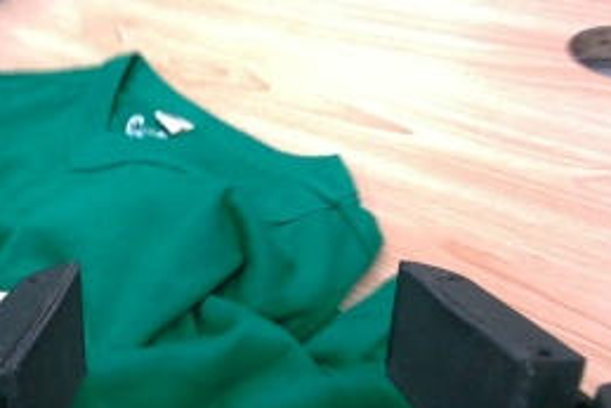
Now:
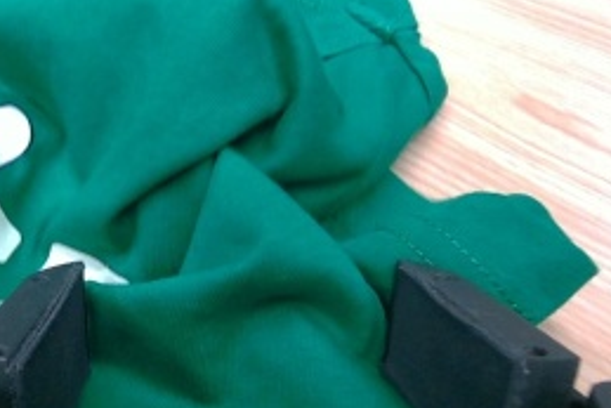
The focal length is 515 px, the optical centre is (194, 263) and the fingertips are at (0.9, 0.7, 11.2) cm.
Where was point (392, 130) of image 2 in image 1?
[334, 279]
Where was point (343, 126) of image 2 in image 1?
[293, 277]
